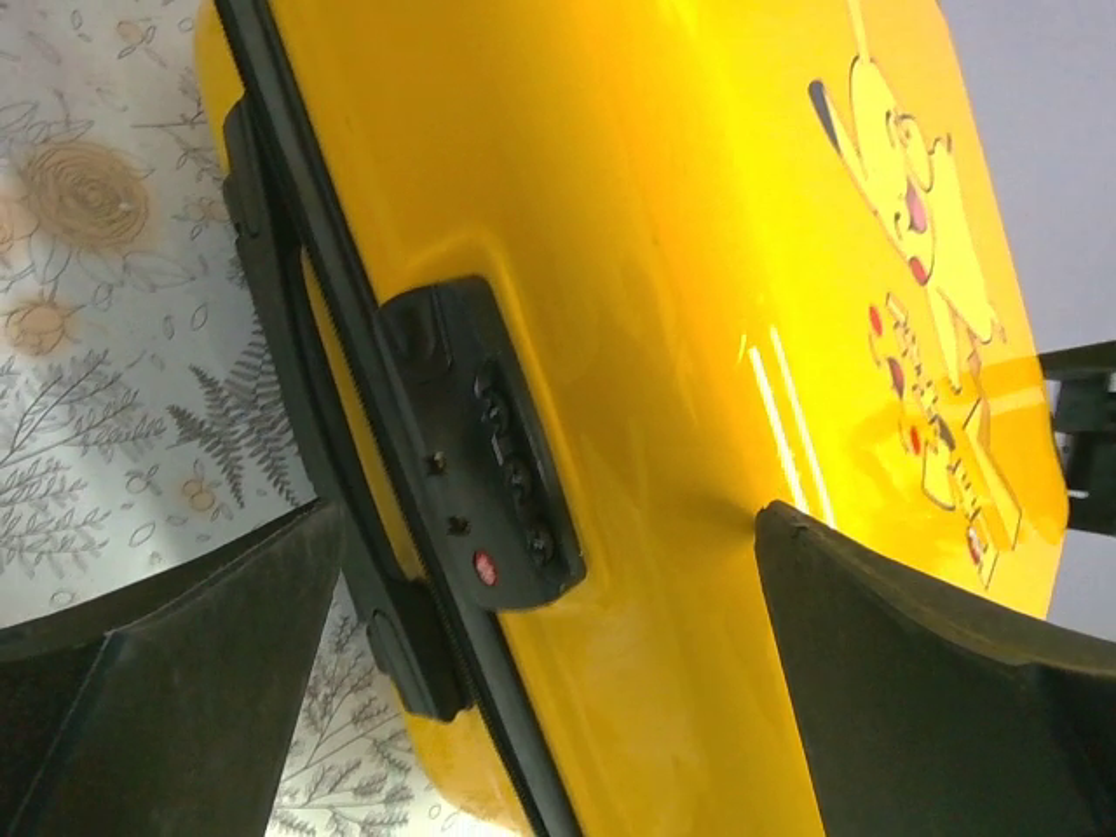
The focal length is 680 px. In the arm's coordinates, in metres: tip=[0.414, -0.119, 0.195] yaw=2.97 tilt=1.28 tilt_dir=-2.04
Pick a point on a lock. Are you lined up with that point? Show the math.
Lock: at (489, 445)
Where the gripper would land, going straight down: (510, 518)
Offset right in the image ≈ -0.008 m
Offset up in the image ≈ 0.016 m
Image right, in the arm's axes = (cos(yaw), sin(yaw)) = (cos(2.97), sin(2.97)) = (-0.985, 0.171)
Image up, in the arm's axes = (-sin(yaw), cos(yaw)) = (-0.171, -0.985)
Move = offset right · image right + offset up · image up = -0.008 · (-0.985, 0.171) + 0.016 · (-0.171, -0.985) = (0.005, -0.017) m
Target = tip + move = (0.414, -0.119) + (0.005, -0.017) = (0.419, -0.136) m
Length of the move = √(0.005² + (-0.017)²) = 0.018 m
Lined up (within 0.02 m)? 0.018 < 0.02, so yes
